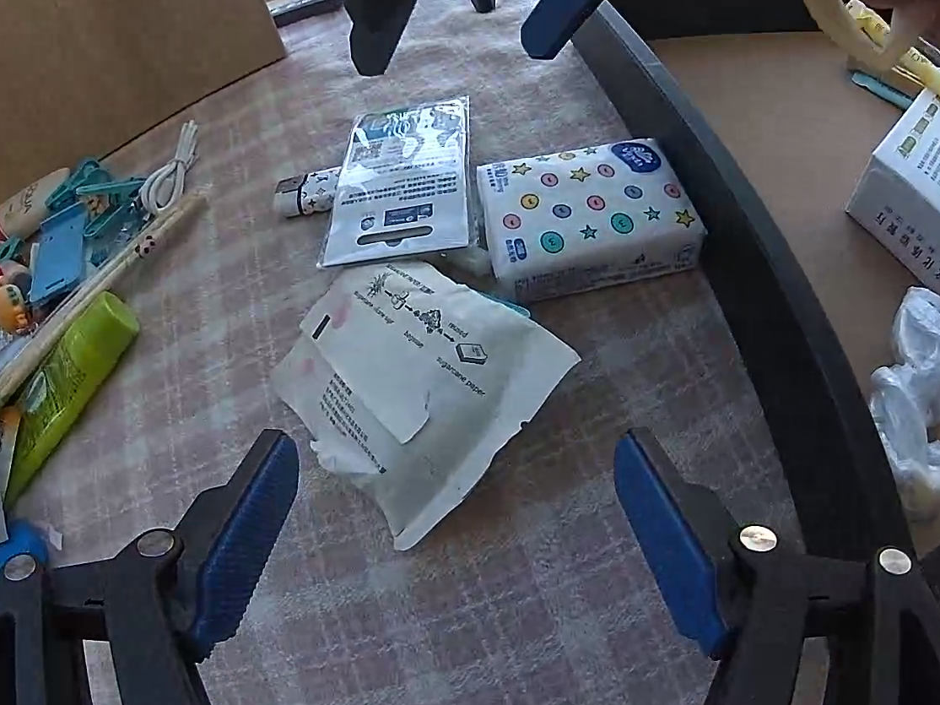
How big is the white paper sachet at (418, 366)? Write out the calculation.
Actual span ≈ 7.4 cm
Edges: (330, 472), (480, 293)
Apparent span = √((480 - 330)² + (472 - 293)²) = 234 px
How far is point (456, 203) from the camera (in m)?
0.20
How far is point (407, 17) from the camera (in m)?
0.13
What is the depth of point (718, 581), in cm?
6.3
